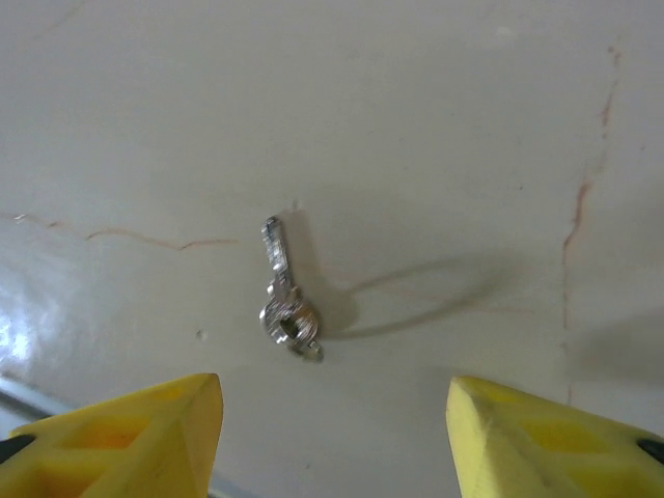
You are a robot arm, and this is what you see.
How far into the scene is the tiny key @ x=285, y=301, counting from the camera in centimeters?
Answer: Roughly 10.5 cm.
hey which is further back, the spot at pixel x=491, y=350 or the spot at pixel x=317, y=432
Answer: The spot at pixel x=317, y=432.
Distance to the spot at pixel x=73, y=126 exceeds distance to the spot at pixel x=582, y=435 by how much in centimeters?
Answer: Roughly 3.8 cm.
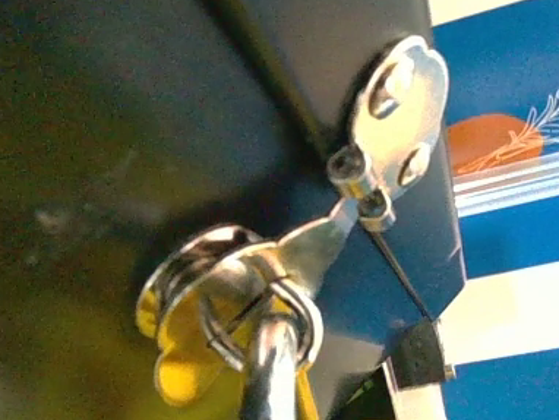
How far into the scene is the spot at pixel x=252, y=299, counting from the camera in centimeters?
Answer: Roughly 7.4 cm.
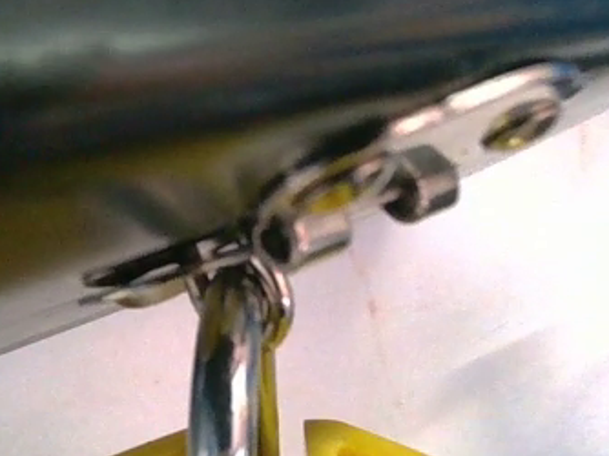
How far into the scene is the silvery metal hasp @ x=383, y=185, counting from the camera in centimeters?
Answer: Roughly 6.8 cm.
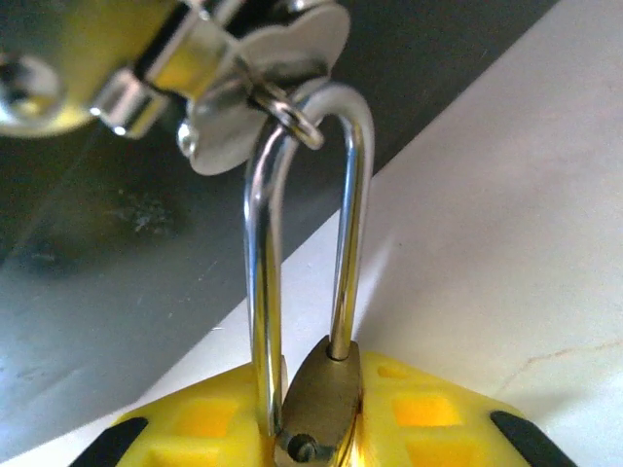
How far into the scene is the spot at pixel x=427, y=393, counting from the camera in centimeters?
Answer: Roughly 7.1 cm.
